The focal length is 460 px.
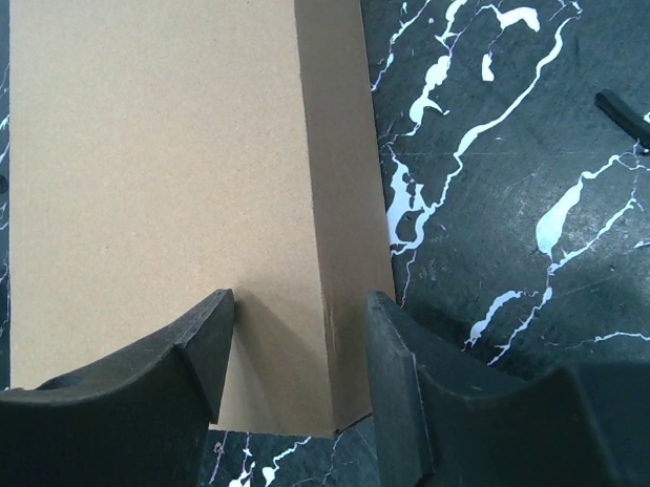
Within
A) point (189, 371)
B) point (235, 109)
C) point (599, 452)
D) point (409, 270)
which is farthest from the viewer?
point (409, 270)

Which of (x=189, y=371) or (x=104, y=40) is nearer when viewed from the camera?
(x=189, y=371)

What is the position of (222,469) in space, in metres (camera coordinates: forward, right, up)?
(0.227, -0.052, -0.114)

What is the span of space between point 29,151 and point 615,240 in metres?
0.258

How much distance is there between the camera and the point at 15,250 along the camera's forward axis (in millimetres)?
225

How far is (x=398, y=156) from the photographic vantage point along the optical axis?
7.52 inches

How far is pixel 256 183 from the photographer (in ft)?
0.489

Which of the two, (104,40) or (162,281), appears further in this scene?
(104,40)

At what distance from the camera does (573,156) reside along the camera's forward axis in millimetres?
158

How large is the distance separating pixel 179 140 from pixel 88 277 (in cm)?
7.4

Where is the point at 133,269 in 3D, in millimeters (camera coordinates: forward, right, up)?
(176, -75, -10)

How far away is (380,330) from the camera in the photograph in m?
0.112

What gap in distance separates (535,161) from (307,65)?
0.088 m

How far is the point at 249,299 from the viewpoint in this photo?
14.6 cm

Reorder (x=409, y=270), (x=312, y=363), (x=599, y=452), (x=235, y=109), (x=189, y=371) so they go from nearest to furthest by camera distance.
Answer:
(x=599, y=452) < (x=189, y=371) < (x=312, y=363) < (x=235, y=109) < (x=409, y=270)

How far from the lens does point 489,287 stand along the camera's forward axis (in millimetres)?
169

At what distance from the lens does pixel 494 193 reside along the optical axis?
17.1 cm

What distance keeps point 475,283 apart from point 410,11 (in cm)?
11.8

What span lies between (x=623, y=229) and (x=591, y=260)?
0.014m

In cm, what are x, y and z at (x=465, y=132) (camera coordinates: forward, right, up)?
(17.8, 5.5, 4.3)

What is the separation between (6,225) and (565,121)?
1.276ft

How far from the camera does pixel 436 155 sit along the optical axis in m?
0.183

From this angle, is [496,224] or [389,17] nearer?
[496,224]
